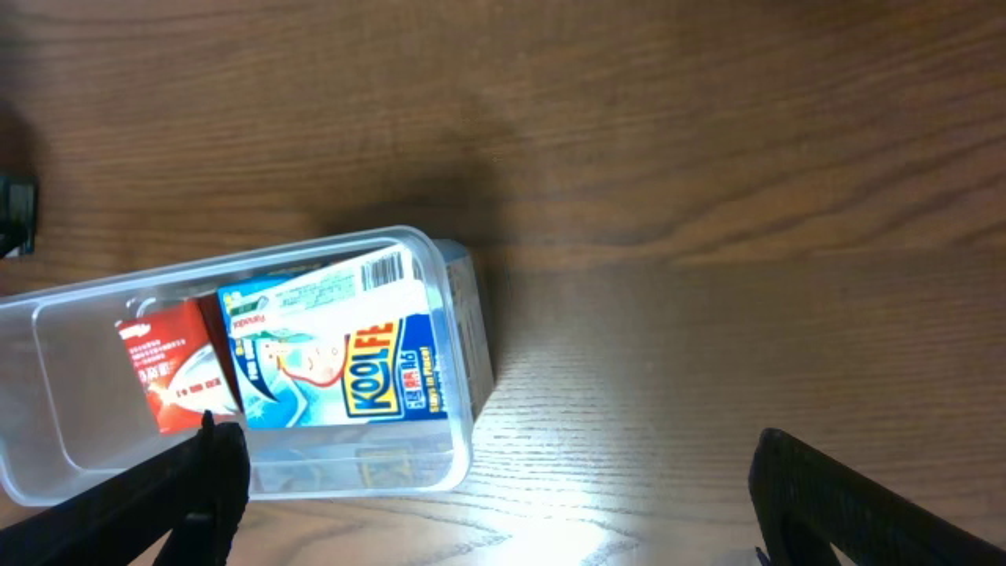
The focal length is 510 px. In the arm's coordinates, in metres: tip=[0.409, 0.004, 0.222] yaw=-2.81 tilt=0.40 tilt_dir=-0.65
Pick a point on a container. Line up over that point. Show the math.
Container: pixel (79, 426)
Spot straight below the gripper: (584, 300)
Error right in the image ~ -0.347 m
Error up in the image ~ -0.096 m
Image right, in the arm's axes = (cos(yaw), sin(yaw)) = (cos(-2.81), sin(-2.81)) = (-0.946, -0.326)
Image up, in the arm's axes = (-sin(yaw), cos(yaw)) = (0.326, -0.946)
Move = error right * image right + error up * image up = -0.347 * (-0.946, -0.326) + (-0.096) * (0.326, -0.946) = (0.297, 0.204) m
New position = tip + move = (0.409, 0.004) + (0.297, 0.204) = (0.706, 0.208) m
Distance to move = sqrt(0.297**2 + 0.204**2) = 0.360 m
Lined up before moving (within 0.02 m)? 0.360 >= 0.02, so no
